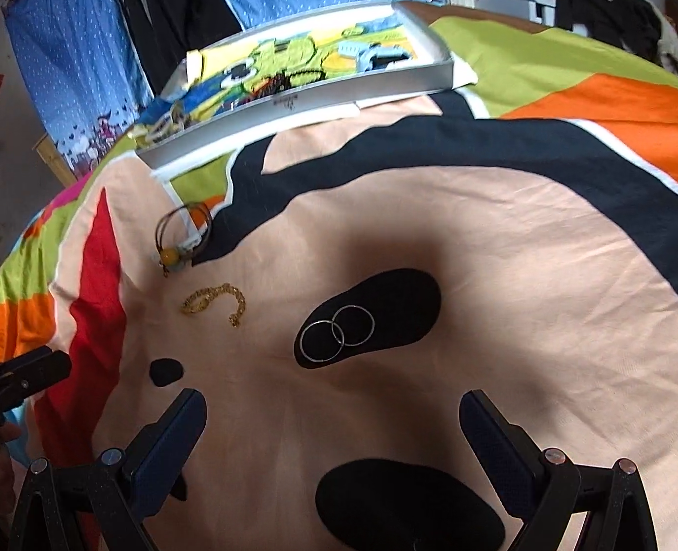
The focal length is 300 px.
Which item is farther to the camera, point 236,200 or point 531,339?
point 236,200

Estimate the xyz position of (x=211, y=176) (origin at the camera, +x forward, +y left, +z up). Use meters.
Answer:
(0.276, 0.127, 0.103)

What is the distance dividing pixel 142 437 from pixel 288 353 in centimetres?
13.8

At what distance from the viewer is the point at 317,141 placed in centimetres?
26.5

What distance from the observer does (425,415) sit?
143mm

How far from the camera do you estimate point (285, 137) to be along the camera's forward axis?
0.267 metres

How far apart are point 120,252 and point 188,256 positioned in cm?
11.7

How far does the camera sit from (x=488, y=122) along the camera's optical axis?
0.213 meters

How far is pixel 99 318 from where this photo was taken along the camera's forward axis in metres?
0.253

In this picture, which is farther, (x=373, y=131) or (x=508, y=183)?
(x=373, y=131)

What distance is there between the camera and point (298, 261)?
22.8 cm

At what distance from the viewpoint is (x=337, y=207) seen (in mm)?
222

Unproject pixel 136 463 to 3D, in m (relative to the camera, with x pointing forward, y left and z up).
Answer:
(0.055, 0.054, -0.048)

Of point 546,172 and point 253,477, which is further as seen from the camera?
point 546,172

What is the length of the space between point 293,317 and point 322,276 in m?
0.036

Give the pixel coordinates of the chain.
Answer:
[225, 289]

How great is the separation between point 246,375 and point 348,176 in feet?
0.553

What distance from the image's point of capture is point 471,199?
0.191 meters
